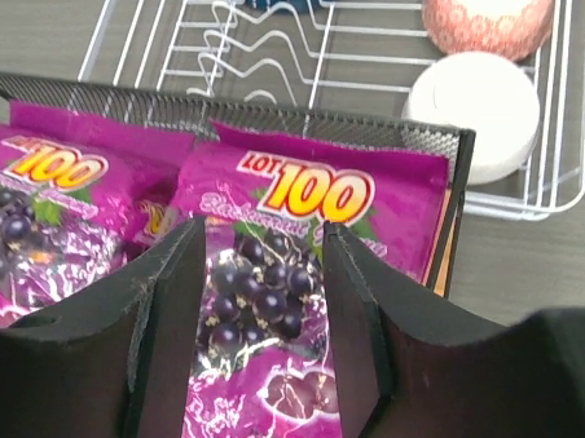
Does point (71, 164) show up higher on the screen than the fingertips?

yes

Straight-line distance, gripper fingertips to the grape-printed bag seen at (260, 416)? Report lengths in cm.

roughly 11.4 cm

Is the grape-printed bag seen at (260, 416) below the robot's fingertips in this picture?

yes

